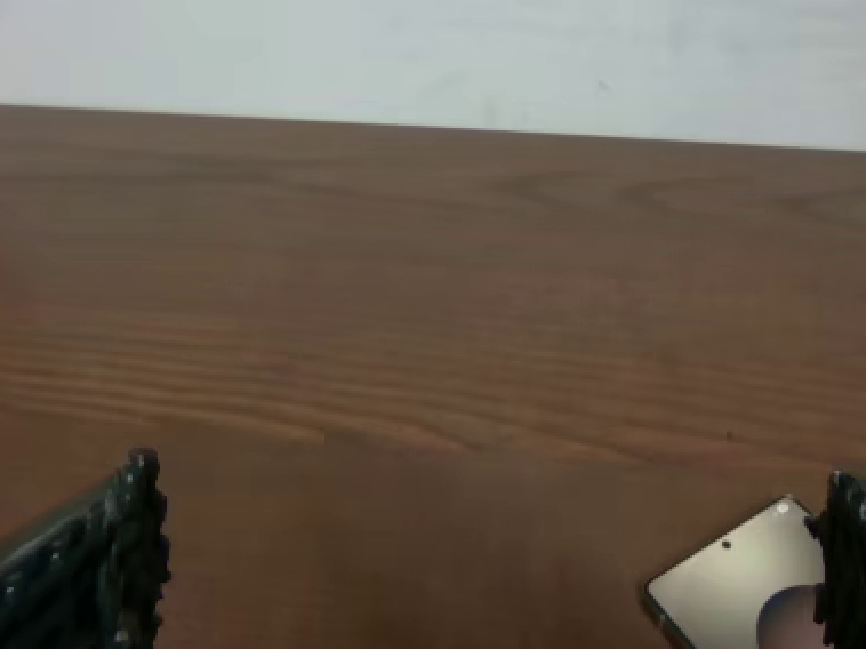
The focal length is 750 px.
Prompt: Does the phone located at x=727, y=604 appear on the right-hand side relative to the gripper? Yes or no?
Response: yes

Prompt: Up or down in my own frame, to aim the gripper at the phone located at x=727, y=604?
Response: down

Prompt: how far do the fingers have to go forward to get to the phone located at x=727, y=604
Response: 4.1 in

